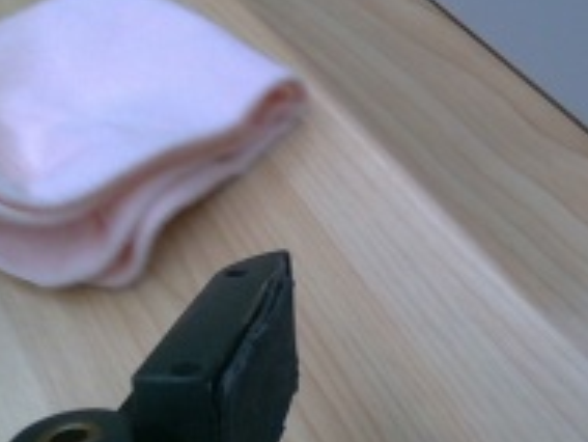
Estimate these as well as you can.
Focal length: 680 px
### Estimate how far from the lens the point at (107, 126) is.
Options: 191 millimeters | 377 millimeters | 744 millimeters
191 millimeters

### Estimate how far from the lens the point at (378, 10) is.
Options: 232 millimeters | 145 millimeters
232 millimeters

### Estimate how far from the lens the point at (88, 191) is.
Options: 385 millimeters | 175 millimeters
175 millimeters

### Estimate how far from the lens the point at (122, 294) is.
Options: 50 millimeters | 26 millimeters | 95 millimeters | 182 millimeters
182 millimeters

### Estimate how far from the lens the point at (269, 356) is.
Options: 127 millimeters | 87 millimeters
87 millimeters

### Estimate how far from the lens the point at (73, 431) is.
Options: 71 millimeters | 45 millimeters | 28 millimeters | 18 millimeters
71 millimeters

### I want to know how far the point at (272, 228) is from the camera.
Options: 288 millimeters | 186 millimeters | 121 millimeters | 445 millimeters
186 millimeters

